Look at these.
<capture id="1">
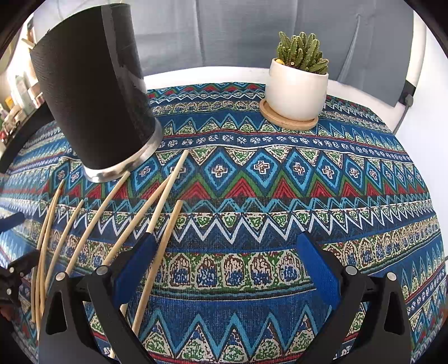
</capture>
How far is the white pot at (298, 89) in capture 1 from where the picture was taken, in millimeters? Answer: Around 151 mm
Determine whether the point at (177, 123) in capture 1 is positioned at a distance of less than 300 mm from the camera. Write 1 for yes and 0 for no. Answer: 1
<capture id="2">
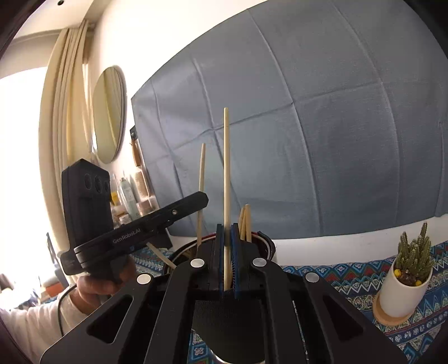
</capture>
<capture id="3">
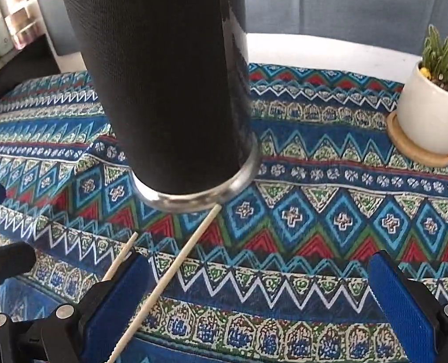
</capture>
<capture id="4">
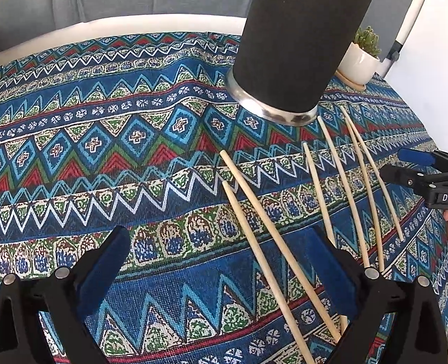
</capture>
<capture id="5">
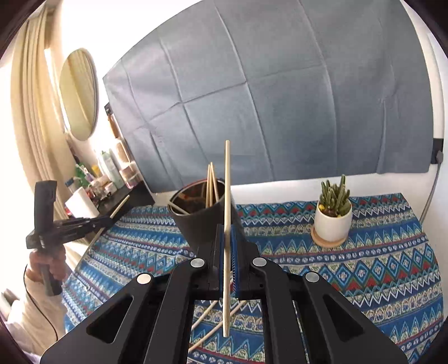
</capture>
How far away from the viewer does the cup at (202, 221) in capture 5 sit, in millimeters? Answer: Around 237 mm
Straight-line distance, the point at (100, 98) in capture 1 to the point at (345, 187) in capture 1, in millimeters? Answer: Around 232 mm
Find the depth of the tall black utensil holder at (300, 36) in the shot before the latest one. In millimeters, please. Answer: Around 138 mm
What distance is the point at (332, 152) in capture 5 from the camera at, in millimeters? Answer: Around 392 mm
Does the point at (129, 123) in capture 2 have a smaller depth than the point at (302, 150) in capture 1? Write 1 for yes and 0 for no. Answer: 0
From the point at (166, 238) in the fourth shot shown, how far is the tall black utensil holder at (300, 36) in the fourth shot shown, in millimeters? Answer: Around 180 mm
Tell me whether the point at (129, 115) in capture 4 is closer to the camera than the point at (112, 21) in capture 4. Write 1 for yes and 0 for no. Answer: 1
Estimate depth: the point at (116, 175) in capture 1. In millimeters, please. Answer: Around 151 mm
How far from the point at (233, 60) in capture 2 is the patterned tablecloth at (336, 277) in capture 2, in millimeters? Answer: Around 506 mm
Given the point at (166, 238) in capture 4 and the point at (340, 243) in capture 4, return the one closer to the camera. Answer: The point at (166, 238) in capture 4
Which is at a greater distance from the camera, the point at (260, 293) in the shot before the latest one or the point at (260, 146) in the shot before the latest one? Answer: The point at (260, 146) in the shot before the latest one
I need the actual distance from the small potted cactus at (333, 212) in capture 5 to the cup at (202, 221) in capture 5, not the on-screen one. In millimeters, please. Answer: Around 226 mm
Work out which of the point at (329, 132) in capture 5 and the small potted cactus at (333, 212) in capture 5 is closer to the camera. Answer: The small potted cactus at (333, 212) in capture 5
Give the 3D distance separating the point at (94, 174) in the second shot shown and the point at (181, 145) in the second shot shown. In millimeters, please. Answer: Around 362 mm
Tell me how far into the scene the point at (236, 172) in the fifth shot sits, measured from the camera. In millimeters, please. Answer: Around 547 mm
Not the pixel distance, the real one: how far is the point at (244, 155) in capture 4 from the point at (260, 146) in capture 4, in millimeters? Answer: Around 18 mm
